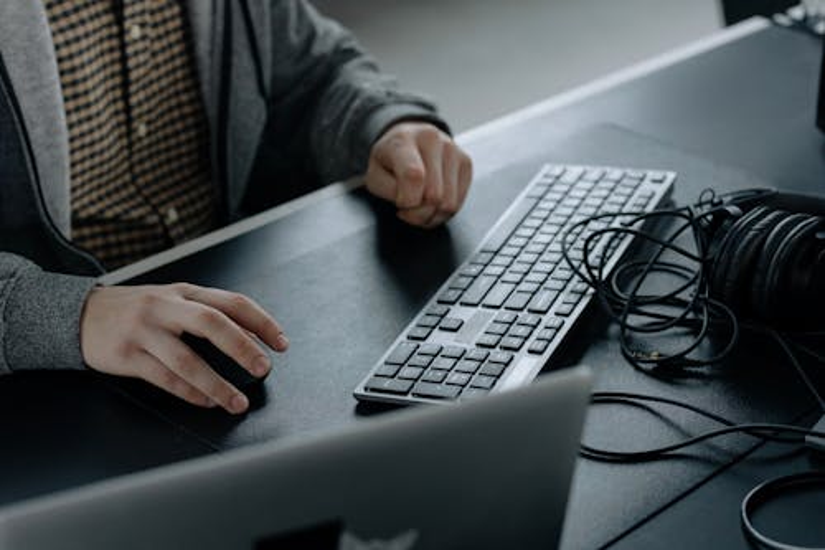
**Question:** Measure longest side of the headphone ear cup located at (771, 268). (in metres)
**Answer:** 0.09 meters.

**Question:** Where along the depth axis is the headphone ear cup located at (771, 268), counting from the camera (metres)?
**Answer:** 1.56 meters.

